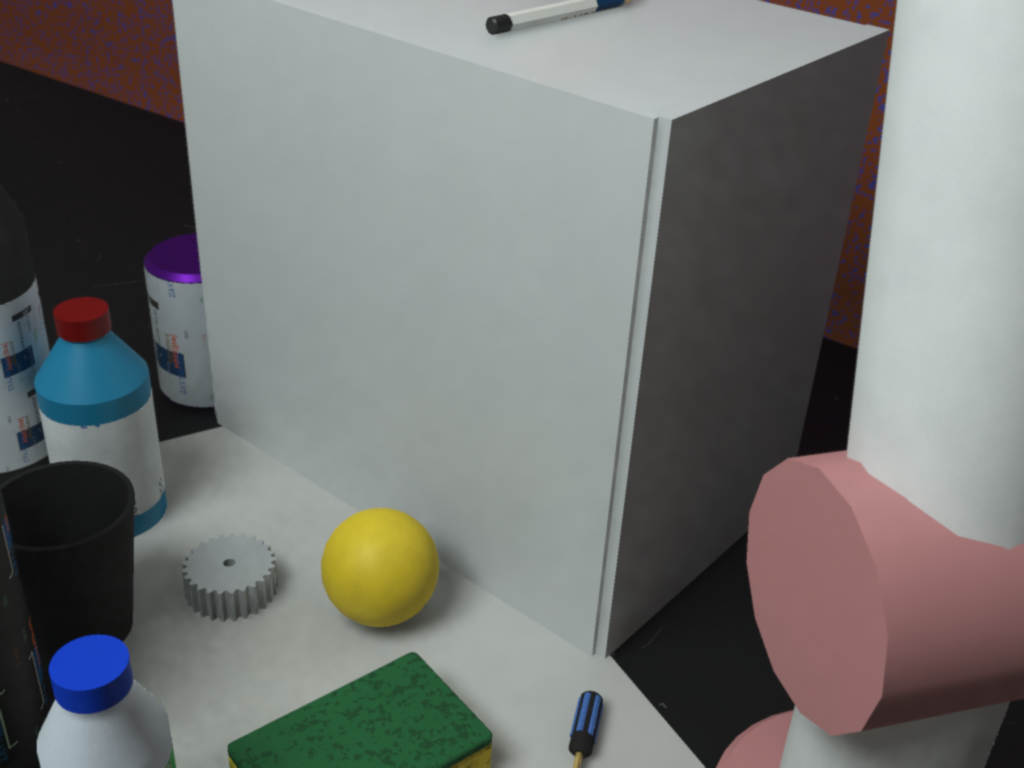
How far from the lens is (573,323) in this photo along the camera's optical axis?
22.42 inches

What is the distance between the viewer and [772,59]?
0.57 m

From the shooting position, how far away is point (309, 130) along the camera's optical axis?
0.64 m

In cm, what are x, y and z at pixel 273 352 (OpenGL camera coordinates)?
(-15.3, 2.0, -75.4)

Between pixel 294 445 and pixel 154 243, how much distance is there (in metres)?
0.39

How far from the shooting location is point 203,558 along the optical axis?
683 mm

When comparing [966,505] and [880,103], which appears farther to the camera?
[880,103]

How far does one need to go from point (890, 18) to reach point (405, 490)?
0.53 metres

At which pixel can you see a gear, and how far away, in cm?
(230, 577), 67.0 cm

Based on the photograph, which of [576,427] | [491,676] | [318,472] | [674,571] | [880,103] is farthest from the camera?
[880,103]

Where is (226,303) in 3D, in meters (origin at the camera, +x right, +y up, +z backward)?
(-0.187, 0.053, -0.768)

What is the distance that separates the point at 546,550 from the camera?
650mm

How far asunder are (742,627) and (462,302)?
10.11 inches

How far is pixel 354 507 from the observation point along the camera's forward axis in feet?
2.50

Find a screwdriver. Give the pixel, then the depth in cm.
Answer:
(585, 726), 60.0 cm

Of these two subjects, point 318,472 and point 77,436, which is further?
point 318,472

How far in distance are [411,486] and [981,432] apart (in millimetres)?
388

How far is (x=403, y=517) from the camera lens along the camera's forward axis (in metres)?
0.66

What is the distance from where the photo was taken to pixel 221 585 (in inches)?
26.14
